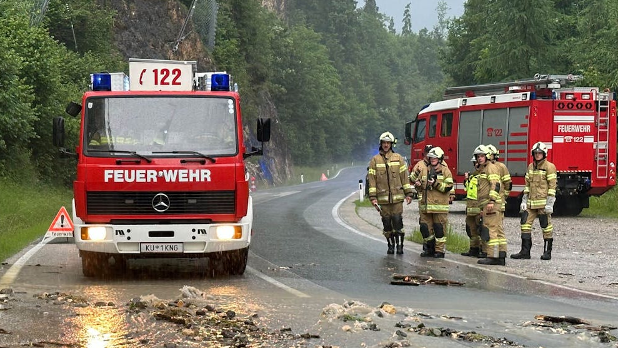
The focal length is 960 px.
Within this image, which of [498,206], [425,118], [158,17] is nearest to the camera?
[498,206]

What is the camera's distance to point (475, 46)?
5819cm

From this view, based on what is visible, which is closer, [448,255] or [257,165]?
[448,255]

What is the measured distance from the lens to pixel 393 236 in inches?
644

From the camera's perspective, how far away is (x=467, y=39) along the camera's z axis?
60853 millimetres

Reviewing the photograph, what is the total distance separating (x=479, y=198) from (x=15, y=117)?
698 inches

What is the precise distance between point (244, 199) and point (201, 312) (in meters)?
3.04

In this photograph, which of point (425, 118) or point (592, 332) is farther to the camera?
point (425, 118)

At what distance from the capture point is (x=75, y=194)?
11520 millimetres

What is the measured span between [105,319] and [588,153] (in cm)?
1998

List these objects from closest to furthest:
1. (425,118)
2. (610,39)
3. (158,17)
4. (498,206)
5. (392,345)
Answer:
(392,345), (498,206), (425,118), (610,39), (158,17)

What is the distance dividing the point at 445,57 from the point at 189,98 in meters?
53.3

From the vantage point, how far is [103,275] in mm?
12280

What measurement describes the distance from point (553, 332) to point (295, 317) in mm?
2258

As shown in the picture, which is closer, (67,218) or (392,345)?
(392,345)

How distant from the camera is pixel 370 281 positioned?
39.7ft

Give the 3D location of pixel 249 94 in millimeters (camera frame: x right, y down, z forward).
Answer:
(-4312, -5782, 69309)

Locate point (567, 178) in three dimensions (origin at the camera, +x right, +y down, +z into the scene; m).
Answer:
(6.93, 0.13, 26.37)

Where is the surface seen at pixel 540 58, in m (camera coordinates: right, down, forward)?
(12.13, -6.07, 51.54)

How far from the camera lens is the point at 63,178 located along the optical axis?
35100 mm

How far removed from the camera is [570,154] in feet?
85.7

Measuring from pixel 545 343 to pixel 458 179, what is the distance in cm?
2122

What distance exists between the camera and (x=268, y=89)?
79.1m
